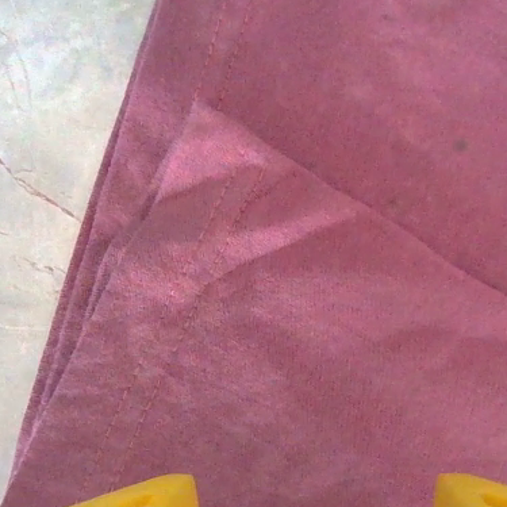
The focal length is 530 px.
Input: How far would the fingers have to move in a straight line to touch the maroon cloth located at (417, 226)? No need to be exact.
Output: Around 0.08 meters to the maroon cloth located at (417, 226).
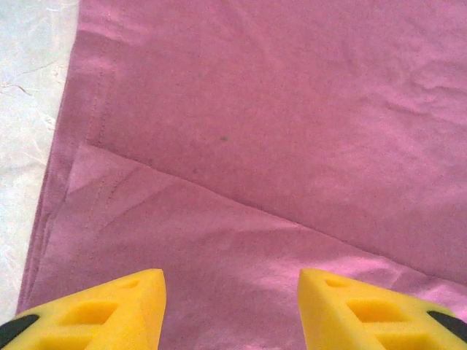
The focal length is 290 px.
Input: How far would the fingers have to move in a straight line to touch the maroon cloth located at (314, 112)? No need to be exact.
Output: Around 0.12 meters to the maroon cloth located at (314, 112).
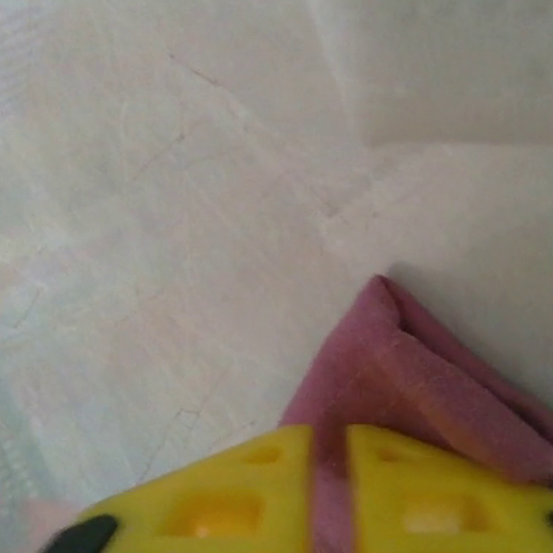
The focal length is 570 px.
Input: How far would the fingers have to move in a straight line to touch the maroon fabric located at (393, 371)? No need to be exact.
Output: Around 0.02 meters to the maroon fabric located at (393, 371).
